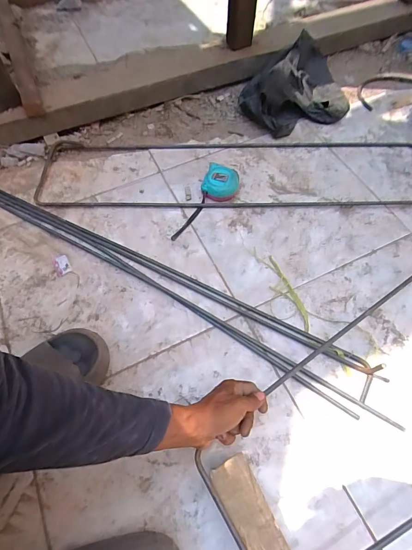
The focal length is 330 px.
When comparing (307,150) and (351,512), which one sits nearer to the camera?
(351,512)

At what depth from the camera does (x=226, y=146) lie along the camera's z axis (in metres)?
0.826

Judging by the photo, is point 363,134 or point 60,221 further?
point 363,134

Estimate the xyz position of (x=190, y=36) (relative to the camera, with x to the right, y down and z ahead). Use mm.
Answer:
(-47, -754, 1059)

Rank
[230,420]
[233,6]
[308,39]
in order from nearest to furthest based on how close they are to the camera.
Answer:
1. [230,420]
2. [233,6]
3. [308,39]

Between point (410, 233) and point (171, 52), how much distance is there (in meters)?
0.881

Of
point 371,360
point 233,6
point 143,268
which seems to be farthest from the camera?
point 233,6

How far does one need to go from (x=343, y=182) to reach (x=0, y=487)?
84.3cm

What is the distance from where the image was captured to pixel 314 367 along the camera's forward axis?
561 millimetres

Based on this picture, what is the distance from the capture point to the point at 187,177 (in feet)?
2.564

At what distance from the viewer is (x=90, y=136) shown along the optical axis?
91.6 cm

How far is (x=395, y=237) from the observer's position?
690mm

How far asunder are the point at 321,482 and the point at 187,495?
19.6cm

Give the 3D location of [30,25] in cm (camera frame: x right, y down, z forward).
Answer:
(-61.7, -87.5, 117.6)

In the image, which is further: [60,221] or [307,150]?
[307,150]

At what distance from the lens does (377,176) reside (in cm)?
77.0

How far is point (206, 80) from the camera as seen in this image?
896mm

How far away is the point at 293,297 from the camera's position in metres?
0.629

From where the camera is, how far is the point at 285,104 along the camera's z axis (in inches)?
33.16

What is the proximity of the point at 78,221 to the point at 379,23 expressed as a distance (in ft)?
3.466

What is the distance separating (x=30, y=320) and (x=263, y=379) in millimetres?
430

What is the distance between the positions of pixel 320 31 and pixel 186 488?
1147 mm

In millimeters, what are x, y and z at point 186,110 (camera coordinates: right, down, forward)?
(-55, -471, 958)
